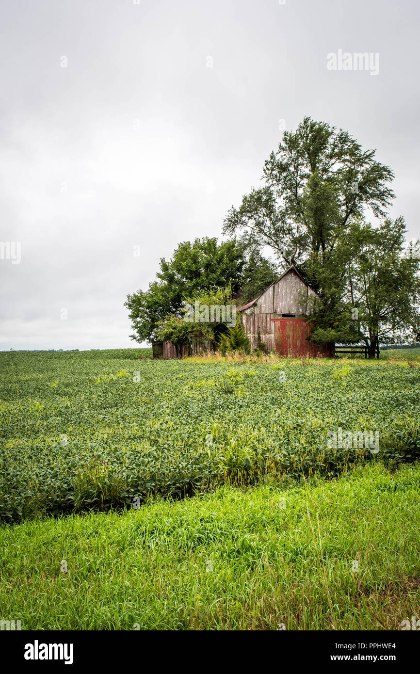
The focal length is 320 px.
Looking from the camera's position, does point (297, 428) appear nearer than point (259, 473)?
No

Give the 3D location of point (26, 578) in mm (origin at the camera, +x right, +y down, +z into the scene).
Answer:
(-1580, 2082, 2781)

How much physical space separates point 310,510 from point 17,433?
257 inches

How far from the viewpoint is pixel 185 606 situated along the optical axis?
7.63 ft

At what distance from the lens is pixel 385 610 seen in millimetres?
2318

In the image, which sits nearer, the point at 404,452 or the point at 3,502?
the point at 3,502

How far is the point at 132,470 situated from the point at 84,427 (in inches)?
122

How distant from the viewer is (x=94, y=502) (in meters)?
4.35

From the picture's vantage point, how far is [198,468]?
15.7ft

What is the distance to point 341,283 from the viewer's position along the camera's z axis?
77.3ft

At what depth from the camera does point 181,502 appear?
422 centimetres

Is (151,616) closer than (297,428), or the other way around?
(151,616)

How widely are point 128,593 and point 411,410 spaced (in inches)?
271

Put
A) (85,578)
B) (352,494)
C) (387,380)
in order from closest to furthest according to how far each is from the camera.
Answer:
(85,578)
(352,494)
(387,380)

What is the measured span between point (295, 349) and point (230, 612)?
23857 mm

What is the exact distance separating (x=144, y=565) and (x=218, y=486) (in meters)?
1.92

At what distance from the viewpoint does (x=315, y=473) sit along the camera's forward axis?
15.9ft

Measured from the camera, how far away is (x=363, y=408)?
24.6 feet

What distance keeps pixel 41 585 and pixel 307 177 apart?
3598 centimetres

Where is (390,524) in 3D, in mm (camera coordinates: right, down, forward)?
(1835, 1909, 3273)

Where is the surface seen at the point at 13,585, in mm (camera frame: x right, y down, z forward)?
(-1658, 2091, 2717)

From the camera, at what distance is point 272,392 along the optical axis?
33.2 ft

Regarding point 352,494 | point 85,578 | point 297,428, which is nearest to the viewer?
point 85,578
